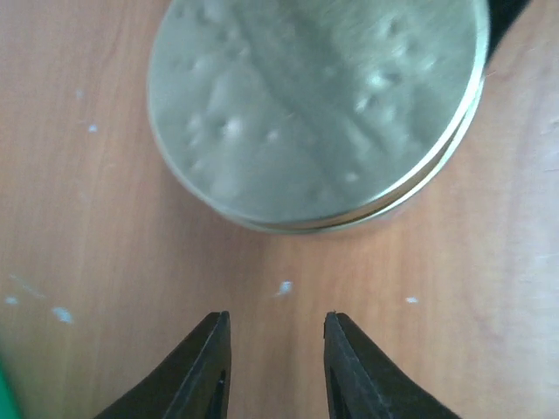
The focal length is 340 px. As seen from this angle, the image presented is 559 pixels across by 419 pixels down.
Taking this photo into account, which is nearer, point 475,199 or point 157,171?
point 475,199

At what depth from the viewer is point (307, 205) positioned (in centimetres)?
7.9

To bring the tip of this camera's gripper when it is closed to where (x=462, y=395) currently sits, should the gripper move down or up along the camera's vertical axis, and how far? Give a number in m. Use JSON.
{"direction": "down", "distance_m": 0.031}

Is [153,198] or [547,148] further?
[153,198]

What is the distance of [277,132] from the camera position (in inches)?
3.27

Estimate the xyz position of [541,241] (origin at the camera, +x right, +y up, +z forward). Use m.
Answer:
(0.094, -0.011, 0.119)

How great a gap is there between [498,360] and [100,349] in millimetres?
173

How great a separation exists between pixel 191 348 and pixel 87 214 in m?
0.14

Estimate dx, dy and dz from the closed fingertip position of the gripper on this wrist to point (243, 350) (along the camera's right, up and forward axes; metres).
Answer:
(-0.015, -0.026, 0.051)

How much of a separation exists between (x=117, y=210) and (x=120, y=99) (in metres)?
0.06

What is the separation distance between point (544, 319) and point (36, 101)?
273mm

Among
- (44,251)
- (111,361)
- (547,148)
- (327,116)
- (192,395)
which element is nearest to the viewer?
(192,395)

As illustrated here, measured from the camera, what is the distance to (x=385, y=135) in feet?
0.25

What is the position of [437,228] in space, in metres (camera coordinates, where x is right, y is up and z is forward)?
(0.061, -0.006, 0.130)

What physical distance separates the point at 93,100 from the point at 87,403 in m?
0.16

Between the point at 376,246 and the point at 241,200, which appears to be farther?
the point at 376,246

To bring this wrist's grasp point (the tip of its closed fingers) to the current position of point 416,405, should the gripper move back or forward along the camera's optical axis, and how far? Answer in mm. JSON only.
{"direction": "back", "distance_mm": 44}

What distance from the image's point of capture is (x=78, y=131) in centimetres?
19.1

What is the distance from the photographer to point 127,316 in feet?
0.55

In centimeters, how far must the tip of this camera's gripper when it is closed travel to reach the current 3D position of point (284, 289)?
4.9

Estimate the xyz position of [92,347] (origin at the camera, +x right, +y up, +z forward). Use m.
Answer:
(-0.093, -0.069, 0.170)

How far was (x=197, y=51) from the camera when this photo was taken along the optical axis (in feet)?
0.30

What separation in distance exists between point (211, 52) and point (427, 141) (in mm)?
60

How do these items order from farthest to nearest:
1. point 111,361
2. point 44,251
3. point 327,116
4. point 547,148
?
point 44,251
point 111,361
point 547,148
point 327,116

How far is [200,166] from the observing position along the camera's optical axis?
0.293 ft

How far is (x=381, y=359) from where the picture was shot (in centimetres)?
6.5

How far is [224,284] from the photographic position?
0.15 m
